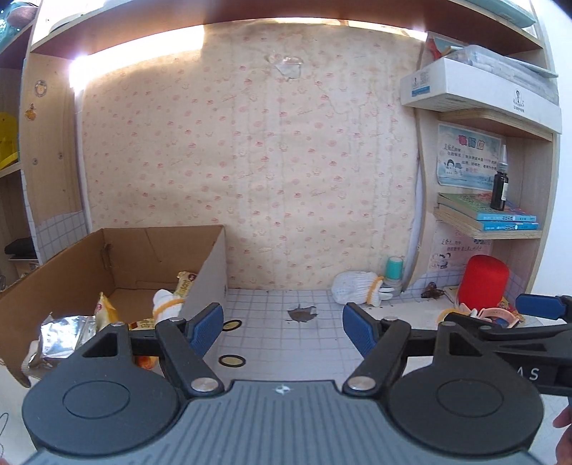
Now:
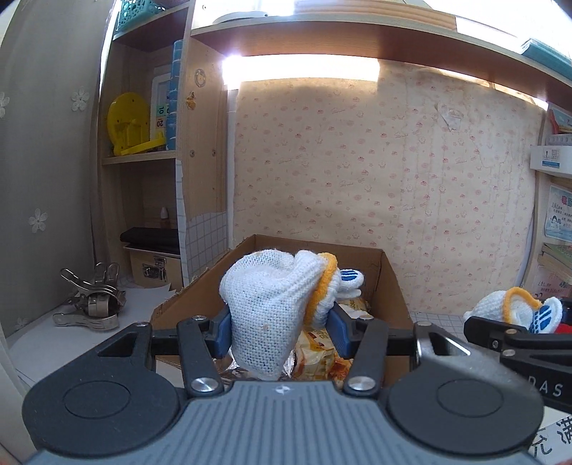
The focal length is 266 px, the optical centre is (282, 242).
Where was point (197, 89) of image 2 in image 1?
[37, 100]
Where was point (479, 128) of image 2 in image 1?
[326, 71]
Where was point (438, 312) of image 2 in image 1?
[313, 287]
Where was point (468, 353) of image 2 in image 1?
on the gripper
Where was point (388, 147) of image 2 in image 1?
[215, 114]
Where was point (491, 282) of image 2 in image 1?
[374, 246]
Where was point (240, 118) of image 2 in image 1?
[84, 117]
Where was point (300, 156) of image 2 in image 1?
[132, 142]
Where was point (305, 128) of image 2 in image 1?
[135, 113]
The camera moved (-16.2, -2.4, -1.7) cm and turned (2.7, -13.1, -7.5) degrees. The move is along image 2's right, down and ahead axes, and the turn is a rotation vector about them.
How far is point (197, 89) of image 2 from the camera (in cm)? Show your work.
Same point in image 1: (37, 100)
Lens distortion: too large to triangulate
Estimated depth ≈ 34.0 cm
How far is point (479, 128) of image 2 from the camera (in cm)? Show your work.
Same point in image 1: (326, 71)
Lens distortion: too large to triangulate
Estimated depth ≈ 32.0 cm
